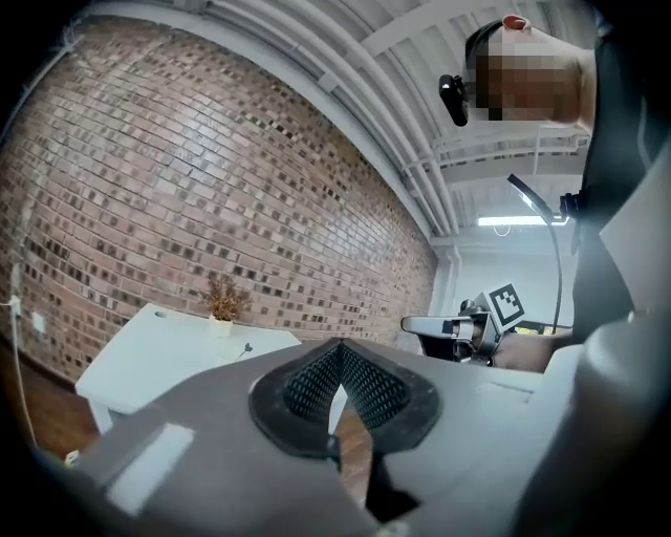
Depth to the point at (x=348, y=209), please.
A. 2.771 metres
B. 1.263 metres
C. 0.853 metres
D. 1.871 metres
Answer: B
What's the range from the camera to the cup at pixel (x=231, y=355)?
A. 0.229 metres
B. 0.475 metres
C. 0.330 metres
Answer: B
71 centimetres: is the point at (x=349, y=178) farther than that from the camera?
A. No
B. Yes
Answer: B
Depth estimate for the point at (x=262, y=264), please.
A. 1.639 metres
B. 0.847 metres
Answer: B
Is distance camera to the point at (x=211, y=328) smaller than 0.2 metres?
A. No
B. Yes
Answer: A
